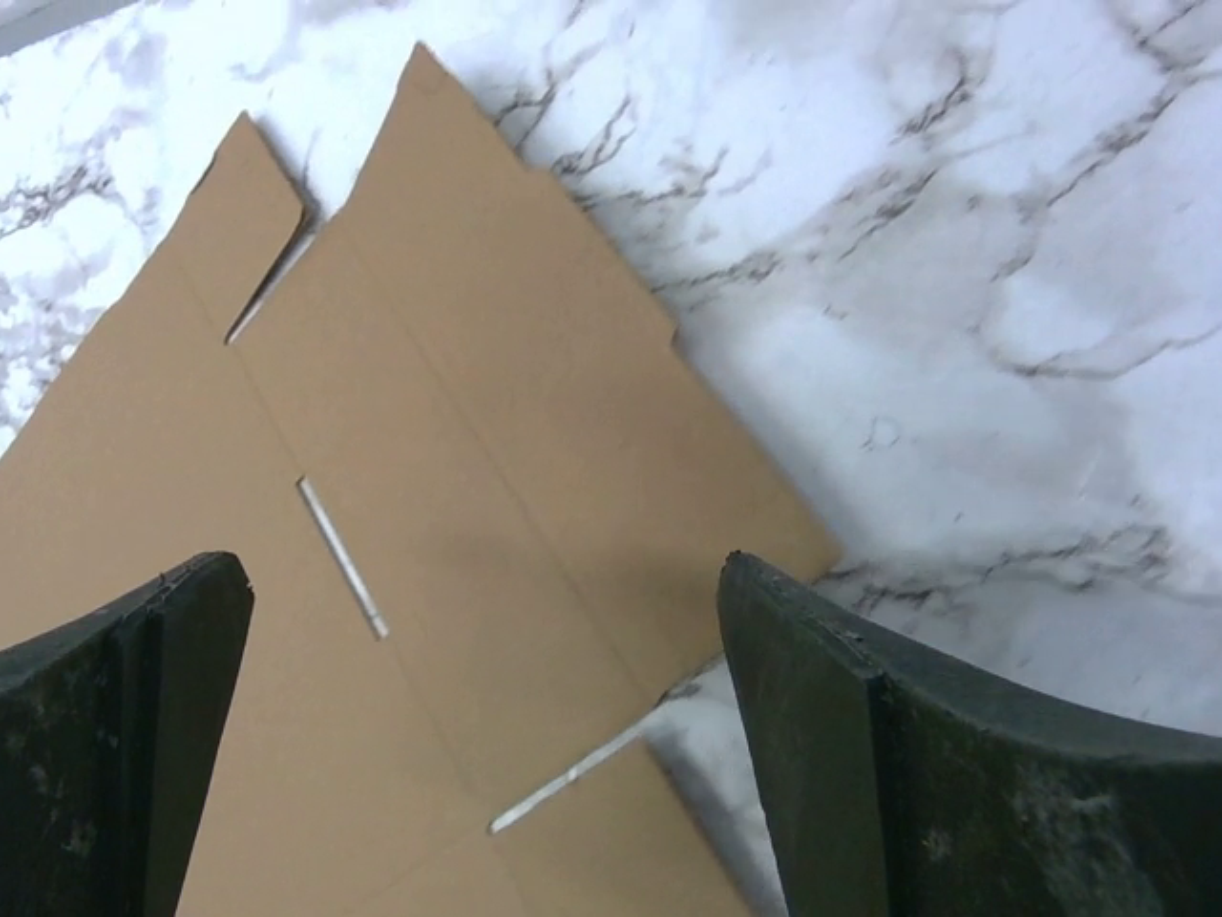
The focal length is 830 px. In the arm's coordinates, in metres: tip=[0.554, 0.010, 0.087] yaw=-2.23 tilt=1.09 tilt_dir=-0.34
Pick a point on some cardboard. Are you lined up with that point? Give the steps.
Cardboard: pixel (422, 495)
Where the gripper would land if lowered straight down: (633, 567)
Gap right in the picture ≈ -0.065 m
Gap up in the picture ≈ 0.022 m
Picture right, in the arm's axes = (cos(yaw), sin(yaw)) = (cos(-2.23), sin(-2.23)) = (-0.612, -0.790)
Picture up, in the arm's axes = (-sin(yaw), cos(yaw)) = (0.790, -0.612)
Move = gap right · picture right + gap up · picture up = -0.065 · (-0.612, -0.790) + 0.022 · (0.790, -0.612) = (0.057, 0.038) m
New position = tip + move = (0.554, 0.010) + (0.057, 0.038) = (0.611, 0.048) m
Distance to move = √(0.057² + 0.038²) = 0.069 m
Lined up (within 0.02 m)? 0.069 ≥ 0.02, so no
